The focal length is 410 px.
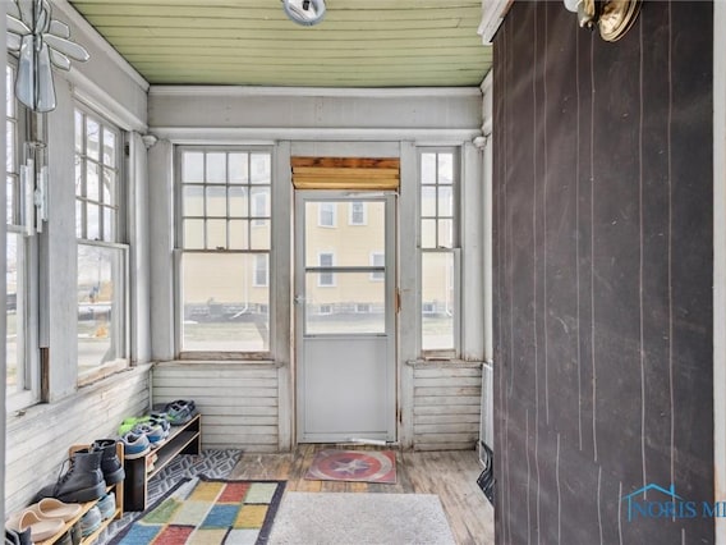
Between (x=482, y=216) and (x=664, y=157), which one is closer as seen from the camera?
(x=664, y=157)

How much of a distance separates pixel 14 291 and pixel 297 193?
6.48 ft

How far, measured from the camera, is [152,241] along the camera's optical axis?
315 centimetres

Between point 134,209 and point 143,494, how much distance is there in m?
1.89

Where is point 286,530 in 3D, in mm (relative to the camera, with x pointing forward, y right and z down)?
(2196, -411, 1383)

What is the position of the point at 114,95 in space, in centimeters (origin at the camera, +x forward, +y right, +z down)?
(265, -163, -116)

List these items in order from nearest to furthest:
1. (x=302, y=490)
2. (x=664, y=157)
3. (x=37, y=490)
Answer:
(x=664, y=157) → (x=37, y=490) → (x=302, y=490)

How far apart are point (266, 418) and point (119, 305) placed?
1.37 meters

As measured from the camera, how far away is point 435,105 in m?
3.23

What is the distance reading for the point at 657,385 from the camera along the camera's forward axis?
2.41 feet

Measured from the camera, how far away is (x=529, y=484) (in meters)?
1.18

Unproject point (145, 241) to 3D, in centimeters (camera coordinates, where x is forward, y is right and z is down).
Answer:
(308, -166, -24)

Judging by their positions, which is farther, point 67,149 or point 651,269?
point 67,149

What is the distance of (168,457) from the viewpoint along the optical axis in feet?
8.57

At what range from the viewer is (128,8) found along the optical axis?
222 centimetres

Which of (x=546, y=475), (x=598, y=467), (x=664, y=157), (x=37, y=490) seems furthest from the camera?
(x=37, y=490)

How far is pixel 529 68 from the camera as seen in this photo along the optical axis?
3.89ft

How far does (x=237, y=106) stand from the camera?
3160 mm

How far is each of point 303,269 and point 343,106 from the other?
4.35 ft

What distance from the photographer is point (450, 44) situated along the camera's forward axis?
8.58 ft

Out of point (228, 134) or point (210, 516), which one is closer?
point (210, 516)

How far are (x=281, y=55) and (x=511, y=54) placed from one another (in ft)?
6.16

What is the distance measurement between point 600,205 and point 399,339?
248cm
